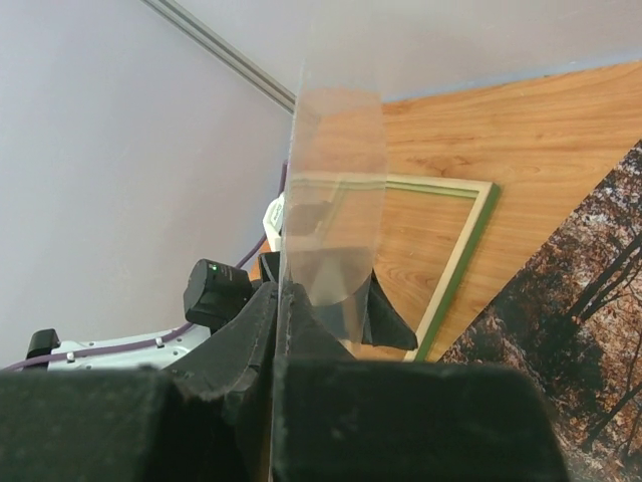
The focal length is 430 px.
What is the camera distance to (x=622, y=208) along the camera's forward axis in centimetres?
45.7

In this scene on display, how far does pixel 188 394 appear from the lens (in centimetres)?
4.0

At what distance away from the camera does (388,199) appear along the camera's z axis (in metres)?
0.755

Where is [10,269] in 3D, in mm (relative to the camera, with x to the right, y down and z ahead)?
(-574, 53, 755)

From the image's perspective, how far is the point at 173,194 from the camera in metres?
0.915

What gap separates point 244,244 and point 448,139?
540 mm

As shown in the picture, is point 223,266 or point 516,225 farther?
point 516,225

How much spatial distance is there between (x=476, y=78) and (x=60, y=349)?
2.316 feet

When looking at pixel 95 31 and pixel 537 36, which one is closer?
pixel 537 36

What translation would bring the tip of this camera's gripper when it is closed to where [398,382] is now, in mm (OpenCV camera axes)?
(21, -6, -115)

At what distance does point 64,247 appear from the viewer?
0.804m

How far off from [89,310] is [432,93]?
2.584ft

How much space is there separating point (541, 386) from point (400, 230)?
0.318 meters

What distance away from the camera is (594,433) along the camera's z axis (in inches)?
15.53

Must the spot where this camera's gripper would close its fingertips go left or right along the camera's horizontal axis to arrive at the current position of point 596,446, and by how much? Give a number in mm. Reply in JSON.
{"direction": "right", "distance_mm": 256}

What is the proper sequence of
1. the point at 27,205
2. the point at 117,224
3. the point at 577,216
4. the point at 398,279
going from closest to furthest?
1. the point at 577,216
2. the point at 398,279
3. the point at 27,205
4. the point at 117,224

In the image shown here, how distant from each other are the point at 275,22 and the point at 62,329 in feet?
2.357

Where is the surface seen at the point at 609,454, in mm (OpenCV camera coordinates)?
(245, 182, 380)

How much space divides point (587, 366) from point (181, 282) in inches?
30.57

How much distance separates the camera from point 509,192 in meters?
0.589

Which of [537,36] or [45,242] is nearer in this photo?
[537,36]

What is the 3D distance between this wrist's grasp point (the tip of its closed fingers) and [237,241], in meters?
0.897

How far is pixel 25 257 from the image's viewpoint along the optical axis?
2.516 feet

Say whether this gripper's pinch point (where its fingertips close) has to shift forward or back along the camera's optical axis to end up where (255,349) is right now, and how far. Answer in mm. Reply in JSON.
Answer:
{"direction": "back", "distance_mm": 64}

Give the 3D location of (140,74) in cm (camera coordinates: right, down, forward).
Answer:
(-36.5, -33.6, 84.3)

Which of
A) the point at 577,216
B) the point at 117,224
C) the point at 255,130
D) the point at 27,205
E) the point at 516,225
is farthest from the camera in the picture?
the point at 255,130

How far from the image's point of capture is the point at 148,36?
84.2cm
